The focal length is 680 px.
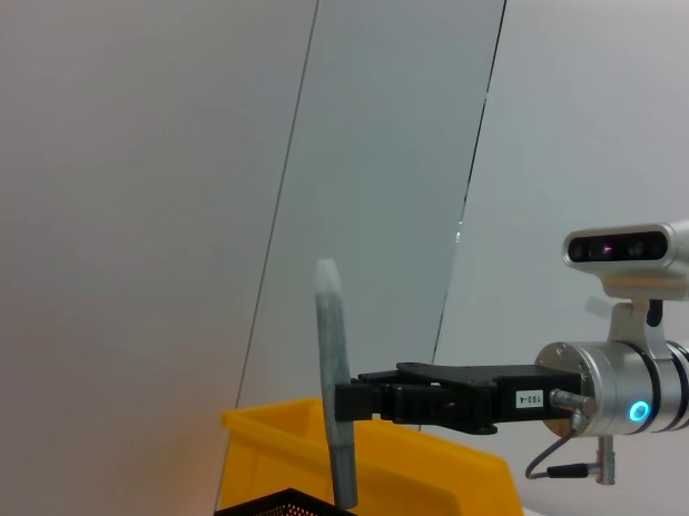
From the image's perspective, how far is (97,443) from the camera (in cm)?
49.1

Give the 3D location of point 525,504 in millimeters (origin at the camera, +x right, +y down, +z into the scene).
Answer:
(231, 315, 875)

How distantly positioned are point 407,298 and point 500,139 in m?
0.266

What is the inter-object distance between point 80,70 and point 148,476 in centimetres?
31.1

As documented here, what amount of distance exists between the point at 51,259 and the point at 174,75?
163 millimetres

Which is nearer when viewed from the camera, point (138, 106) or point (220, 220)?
point (138, 106)

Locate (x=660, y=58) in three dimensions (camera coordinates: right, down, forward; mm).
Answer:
(394, -250, 860)

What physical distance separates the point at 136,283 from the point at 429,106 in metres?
0.473

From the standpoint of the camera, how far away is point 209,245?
0.557m

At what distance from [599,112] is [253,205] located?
52.2 centimetres

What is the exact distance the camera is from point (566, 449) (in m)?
0.859

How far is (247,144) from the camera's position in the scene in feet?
1.900

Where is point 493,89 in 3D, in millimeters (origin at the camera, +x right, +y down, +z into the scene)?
(209, -237, 960)

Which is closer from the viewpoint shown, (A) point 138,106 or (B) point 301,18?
(A) point 138,106

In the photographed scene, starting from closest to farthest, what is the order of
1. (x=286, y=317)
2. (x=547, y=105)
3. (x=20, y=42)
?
(x=20, y=42) < (x=286, y=317) < (x=547, y=105)

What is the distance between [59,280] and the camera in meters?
0.446

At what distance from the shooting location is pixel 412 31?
2.556 feet

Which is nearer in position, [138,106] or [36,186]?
[36,186]

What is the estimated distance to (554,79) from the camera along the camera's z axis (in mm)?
920

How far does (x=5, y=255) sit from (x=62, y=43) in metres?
0.136

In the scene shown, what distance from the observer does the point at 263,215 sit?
60.9 cm

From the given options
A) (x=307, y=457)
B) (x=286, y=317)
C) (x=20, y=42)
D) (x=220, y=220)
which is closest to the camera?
(x=20, y=42)

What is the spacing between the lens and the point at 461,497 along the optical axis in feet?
1.810
